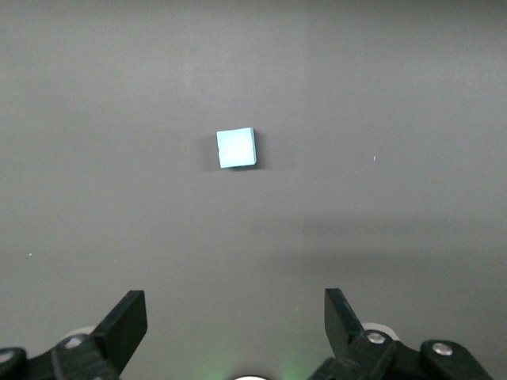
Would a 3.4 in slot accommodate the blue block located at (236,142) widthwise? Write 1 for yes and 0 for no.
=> 1
